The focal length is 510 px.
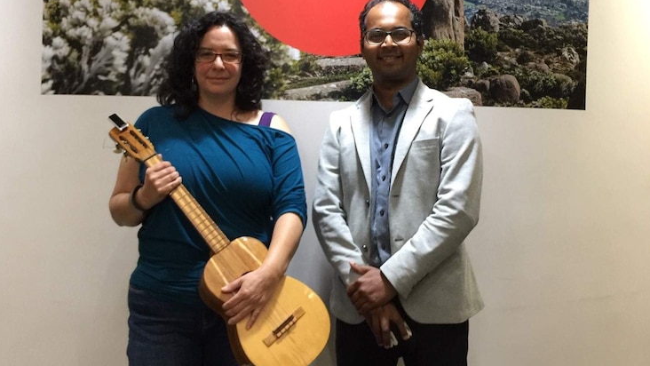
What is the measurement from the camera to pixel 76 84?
1.96 metres

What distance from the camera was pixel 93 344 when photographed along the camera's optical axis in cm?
202

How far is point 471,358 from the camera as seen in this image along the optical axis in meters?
2.08

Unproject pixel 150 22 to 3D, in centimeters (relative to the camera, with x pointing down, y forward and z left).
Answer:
(-62, 195, 67)

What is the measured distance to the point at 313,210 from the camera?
1654mm

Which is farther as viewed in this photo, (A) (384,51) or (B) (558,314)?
(B) (558,314)

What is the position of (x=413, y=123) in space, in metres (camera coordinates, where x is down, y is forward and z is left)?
(-0.18, 1.53, -0.27)

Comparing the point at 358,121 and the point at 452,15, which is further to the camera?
the point at 452,15

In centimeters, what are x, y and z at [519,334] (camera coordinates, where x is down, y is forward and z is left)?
(62, 209, -79)

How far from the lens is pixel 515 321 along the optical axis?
2.09 metres

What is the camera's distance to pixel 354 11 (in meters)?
1.98

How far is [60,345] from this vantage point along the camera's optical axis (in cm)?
202

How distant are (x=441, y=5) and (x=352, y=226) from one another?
100cm

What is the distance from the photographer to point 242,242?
4.70 ft

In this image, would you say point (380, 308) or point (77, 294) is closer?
point (380, 308)

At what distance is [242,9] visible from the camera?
77.2 inches

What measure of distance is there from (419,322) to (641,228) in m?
1.25

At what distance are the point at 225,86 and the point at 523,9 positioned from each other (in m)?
1.29

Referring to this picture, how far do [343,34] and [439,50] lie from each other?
0.38 metres

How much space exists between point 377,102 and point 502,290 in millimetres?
991

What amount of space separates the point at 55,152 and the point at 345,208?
3.92 ft
